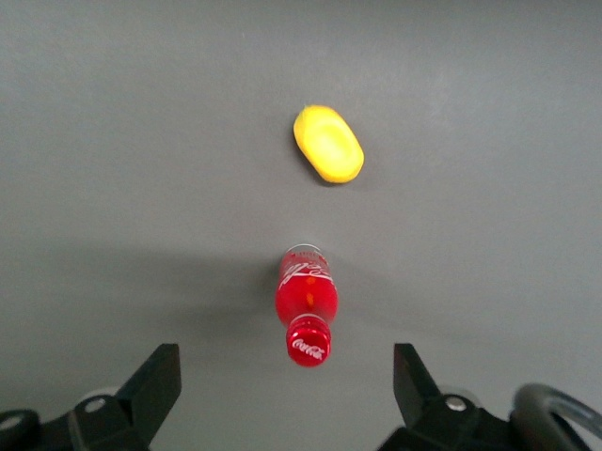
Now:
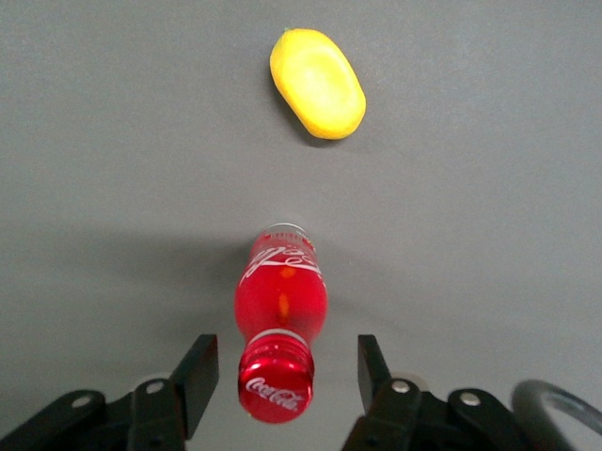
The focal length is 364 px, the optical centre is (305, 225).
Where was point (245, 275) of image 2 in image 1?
[282, 283]
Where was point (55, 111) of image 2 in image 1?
[136, 164]
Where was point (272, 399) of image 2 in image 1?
[307, 352]
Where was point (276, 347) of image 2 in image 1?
[308, 323]
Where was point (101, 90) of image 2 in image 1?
[169, 149]
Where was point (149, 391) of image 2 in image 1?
on the gripper
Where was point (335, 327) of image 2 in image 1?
[344, 324]
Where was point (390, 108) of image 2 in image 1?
[383, 157]
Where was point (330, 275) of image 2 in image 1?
[340, 283]
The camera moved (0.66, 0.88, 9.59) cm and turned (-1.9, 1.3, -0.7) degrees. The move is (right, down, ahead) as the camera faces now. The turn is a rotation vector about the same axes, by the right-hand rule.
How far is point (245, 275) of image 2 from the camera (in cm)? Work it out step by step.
In image 1: (282, 283)
Lens distortion: small
Without the rotation = (282, 283) rotated by (1.9, -1.3, 0.7) degrees = (273, 270)
Shift in x = 273 − 245 = 28 px
Pixels from centre = 273 − 305 = -32 px
Depth = (focal length × move right − pixels from centre × move ahead) ÷ shift = (364 × 0.66 − (-32) × 9.59) ÷ 28 = (240.24 − (-306.88)) ÷ 28 = 547.12 ÷ 28 = 19.5 cm
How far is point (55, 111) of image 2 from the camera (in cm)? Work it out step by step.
In image 1: (136, 164)
Lens distortion: small
Without the rotation = (136, 164) rotated by (1.9, -1.3, 0.7) degrees = (126, 149)
Shift in x = 126 − 55 = 71 px
Pixels from centre = 126 − 305 = -179 px
Depth = (focal length × move right − pixels from centre × move ahead) ÷ shift = (364 × 0.66 − (-179) × 9.59) ÷ 71 = (240.24 − (-1716.61)) ÷ 71 = 1956.85 ÷ 71 = 27.6 cm
